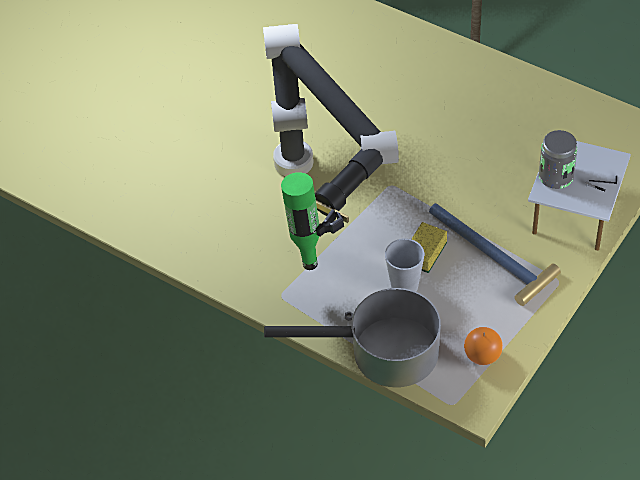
**Along the viewing direction, how far away is the pot seen at x=385, y=336? (Unit: m) Just the number.**
2.98

**What depth does the camera see the cup seen at x=404, y=263 at? (Unit: m) Just the number.**
3.04

**Ranking the spot at pixel x=593, y=298 and the bottle seen at x=302, y=215 by distance from the camera, which comes out farther?**
spot at pixel x=593, y=298

**Range to the spot at pixel x=534, y=95? (Unit: m) Just the number.**
3.36

**Check which of the jar seen at x=558, y=159 and the spot at pixel x=381, y=401 is farther from the camera.**
spot at pixel x=381, y=401

